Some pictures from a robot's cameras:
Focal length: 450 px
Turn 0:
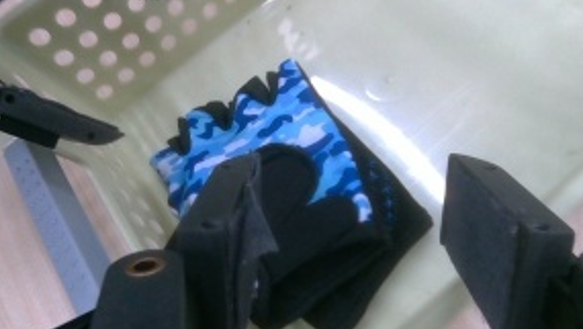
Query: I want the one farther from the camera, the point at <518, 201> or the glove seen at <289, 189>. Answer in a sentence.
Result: The glove seen at <289, 189> lies farther out.
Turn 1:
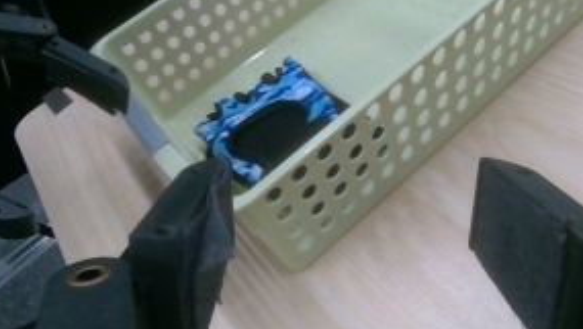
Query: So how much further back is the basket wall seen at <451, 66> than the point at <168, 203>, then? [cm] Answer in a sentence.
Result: Depth difference is 14.0 centimetres.
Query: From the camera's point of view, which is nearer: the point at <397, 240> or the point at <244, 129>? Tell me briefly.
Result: The point at <397, 240>.
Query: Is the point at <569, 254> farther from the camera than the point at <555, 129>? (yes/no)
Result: No
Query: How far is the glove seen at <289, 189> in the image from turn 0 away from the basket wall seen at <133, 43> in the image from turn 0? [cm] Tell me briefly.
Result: 12.2 centimetres
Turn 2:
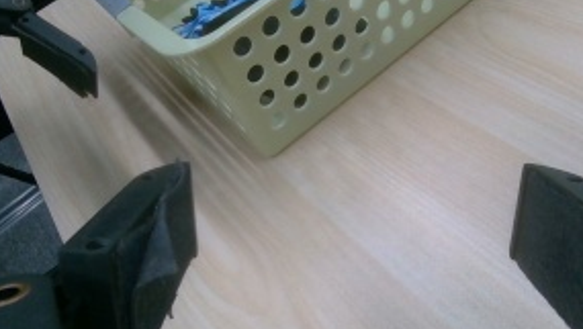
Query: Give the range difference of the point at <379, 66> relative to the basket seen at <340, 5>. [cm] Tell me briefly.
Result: By about 4.3 centimetres.
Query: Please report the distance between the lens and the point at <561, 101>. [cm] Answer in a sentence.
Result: It's about 20.1 centimetres away.
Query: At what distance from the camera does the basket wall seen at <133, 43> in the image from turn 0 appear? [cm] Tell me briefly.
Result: About 24.4 centimetres from the camera.
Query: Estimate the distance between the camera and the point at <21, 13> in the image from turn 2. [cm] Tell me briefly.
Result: Roughly 20.4 centimetres from the viewpoint.
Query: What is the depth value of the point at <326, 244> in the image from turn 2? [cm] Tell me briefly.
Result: Around 19.7 centimetres.
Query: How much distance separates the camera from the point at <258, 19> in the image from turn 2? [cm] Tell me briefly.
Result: About 17.7 centimetres.
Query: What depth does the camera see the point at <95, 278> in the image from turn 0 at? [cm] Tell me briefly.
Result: About 14.1 centimetres from the camera.
